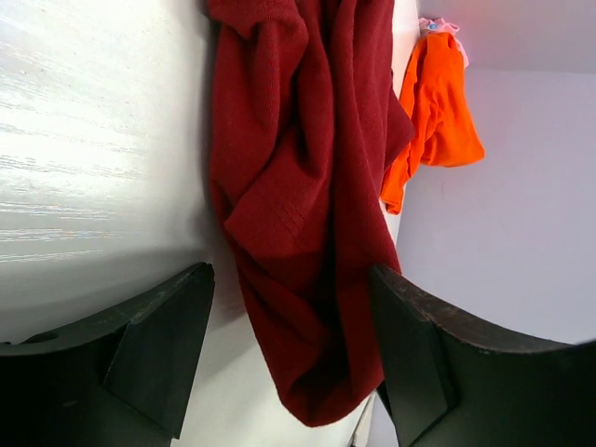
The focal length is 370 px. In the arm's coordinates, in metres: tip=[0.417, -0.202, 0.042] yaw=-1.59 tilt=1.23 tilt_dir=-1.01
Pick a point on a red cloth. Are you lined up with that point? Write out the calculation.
Red cloth: at (311, 123)
Going straight down, the gripper lands at: (286, 268)
Offset right in the image ≈ 0.016 m
Offset up in the image ≈ 0.056 m
Image right, in the arm's axes = (cos(yaw), sin(yaw)) = (cos(-1.59), sin(-1.59)) = (-0.019, -1.000)
Image up, in the arm's axes = (-sin(yaw), cos(yaw)) = (1.000, -0.019)
Move = offset right × image right + offset up × image up = 0.016 × (-0.019, -1.000) + 0.056 × (1.000, -0.019) = (0.056, -0.017) m
Goal = tip + move = (0.417, -0.202) + (0.056, -0.017) = (0.473, -0.219) m
Distance to move = √(0.056² + (-0.017)²) = 0.059 m
Lined up (within 0.02 m)? 0.059 ≥ 0.02, so no
